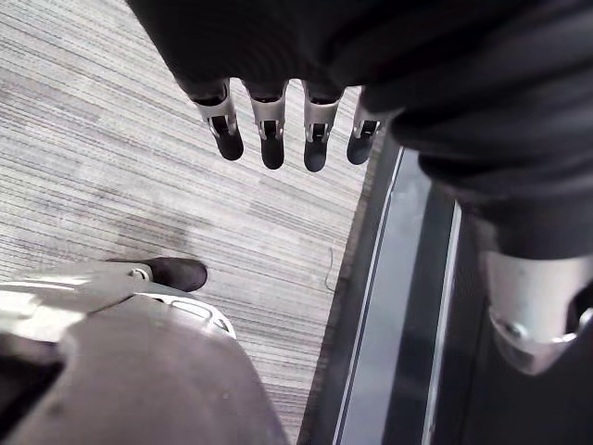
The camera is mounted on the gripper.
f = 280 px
Comparing the spot at (85, 309) with the spot at (435, 180), the nearer to the camera is the spot at (435, 180).
Of the spot at (546, 324) and the spot at (256, 247), the more distant from the viewpoint is the spot at (256, 247).
From the viewpoint of this photo, the spot at (219, 185) is fifty-nine centimetres away.
From where the picture was taken, the spot at (246, 380) is about fourteen centimetres away.
As far as I can tell, the spot at (418, 91) is six centimetres from the camera.
A string stretched from the spot at (246, 380) to the spot at (256, 247) would measure forty-seven centimetres.
